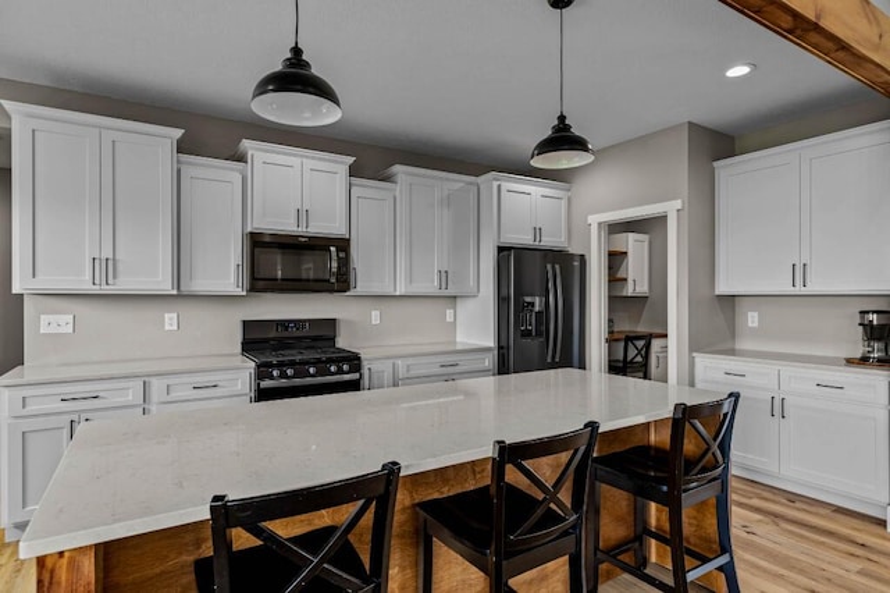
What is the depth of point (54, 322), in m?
3.188
